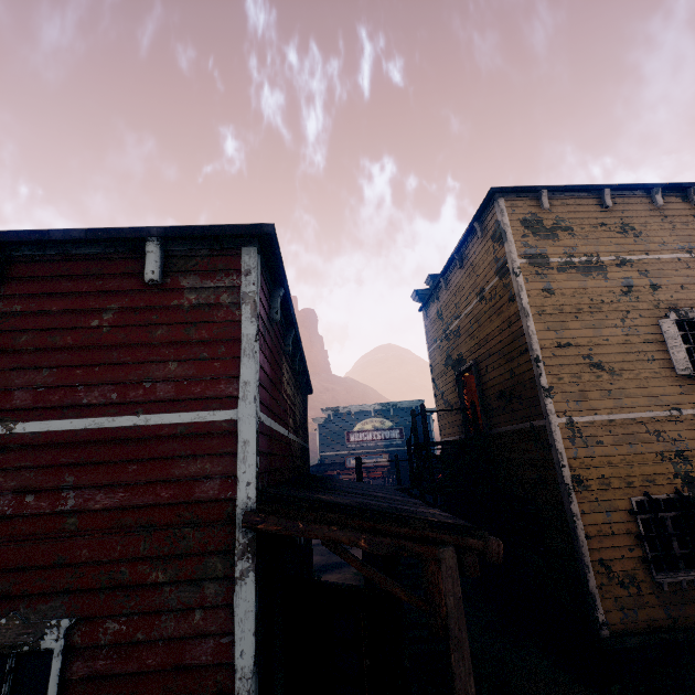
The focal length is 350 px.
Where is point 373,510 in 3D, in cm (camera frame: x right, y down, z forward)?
(27, 170, 369)

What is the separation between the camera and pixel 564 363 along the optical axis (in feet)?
27.0

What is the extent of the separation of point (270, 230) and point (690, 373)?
32.8ft

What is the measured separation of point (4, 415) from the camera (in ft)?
11.6

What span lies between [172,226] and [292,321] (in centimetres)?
299

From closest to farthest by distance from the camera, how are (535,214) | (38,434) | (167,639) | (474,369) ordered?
1. (167,639)
2. (38,434)
3. (535,214)
4. (474,369)

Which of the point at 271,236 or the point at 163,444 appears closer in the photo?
the point at 163,444

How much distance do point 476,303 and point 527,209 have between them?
3.01m

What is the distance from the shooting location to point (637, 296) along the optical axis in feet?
29.1

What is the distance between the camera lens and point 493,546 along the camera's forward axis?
335 cm

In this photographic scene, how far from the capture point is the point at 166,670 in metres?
2.98

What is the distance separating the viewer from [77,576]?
3149 mm

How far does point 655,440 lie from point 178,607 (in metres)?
9.52

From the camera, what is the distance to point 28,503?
3303 millimetres

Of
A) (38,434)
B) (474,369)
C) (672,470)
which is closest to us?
(38,434)

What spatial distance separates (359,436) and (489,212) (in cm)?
2373

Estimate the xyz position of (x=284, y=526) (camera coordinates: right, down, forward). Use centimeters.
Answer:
(-58, 163, 320)

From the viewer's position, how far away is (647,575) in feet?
22.9

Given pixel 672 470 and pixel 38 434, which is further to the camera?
pixel 672 470

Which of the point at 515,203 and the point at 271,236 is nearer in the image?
the point at 271,236

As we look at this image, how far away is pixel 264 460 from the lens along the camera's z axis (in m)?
4.09

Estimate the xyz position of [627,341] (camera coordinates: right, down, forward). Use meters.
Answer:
(6.70, -0.15, 8.49)

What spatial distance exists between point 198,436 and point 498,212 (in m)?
9.38
